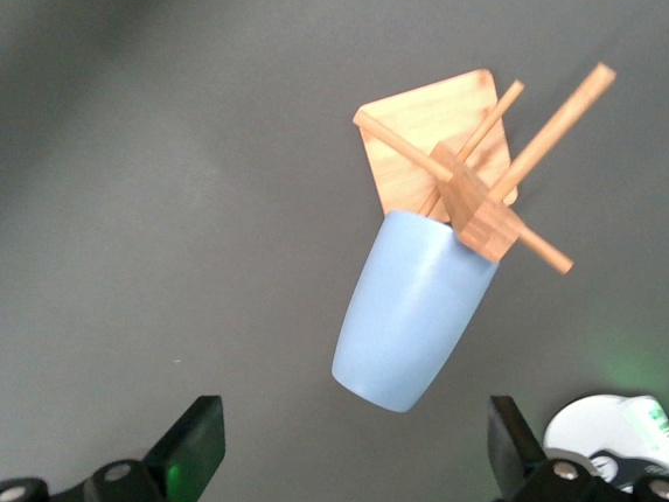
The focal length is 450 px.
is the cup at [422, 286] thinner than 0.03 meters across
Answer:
no
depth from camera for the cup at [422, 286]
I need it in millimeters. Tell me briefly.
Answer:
The cup at [422, 286] has a depth from the camera of 246 millimeters.
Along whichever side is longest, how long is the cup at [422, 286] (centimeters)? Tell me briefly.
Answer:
The longest visible dimension of the cup at [422, 286] is 10.8 centimeters.
